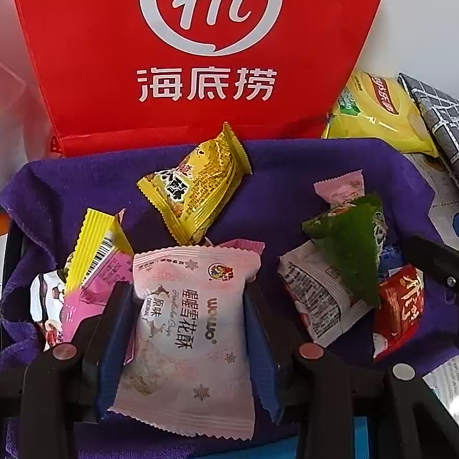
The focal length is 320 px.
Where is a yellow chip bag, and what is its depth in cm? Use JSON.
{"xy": [189, 194], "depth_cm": 22.1}
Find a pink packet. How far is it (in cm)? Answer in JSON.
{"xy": [186, 382], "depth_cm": 9.4}
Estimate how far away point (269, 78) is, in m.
0.203
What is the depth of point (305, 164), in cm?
26.1
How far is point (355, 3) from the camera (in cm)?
15.1
